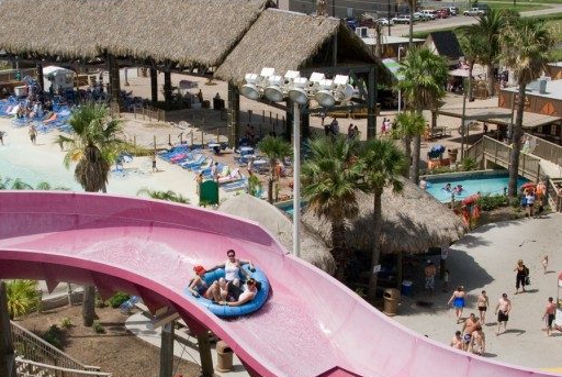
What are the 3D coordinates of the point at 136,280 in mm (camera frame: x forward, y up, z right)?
(15621, -1468, -2302)

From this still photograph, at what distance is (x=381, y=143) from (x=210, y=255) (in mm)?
14767

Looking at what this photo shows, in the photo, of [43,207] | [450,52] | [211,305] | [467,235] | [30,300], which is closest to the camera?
[211,305]

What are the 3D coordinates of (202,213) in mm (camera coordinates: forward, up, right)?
(16972, -434, -1351)

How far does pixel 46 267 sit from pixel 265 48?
3141 centimetres

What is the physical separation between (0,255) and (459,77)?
5640 cm

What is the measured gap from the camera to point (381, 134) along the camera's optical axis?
2093 inches

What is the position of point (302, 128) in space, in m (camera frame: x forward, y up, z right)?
(51.06, 3.08, 1.08)

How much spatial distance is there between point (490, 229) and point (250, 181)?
376 inches

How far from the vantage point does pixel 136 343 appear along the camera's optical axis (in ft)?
91.5

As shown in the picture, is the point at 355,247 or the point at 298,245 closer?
the point at 298,245

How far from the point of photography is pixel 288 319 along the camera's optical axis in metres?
14.6

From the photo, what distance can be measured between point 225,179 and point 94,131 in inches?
556

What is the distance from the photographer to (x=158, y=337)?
93.0 ft

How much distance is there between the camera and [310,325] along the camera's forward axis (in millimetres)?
14452

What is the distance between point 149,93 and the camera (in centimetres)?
6869

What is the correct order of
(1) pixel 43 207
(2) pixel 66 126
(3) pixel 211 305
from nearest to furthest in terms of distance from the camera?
(3) pixel 211 305, (1) pixel 43 207, (2) pixel 66 126

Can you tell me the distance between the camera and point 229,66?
48.1m

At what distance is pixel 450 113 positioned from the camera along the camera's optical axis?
182 ft

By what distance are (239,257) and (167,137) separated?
36728mm

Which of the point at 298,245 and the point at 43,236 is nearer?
the point at 43,236

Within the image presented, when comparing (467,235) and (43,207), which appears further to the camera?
(467,235)

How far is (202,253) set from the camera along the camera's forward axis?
16.6m
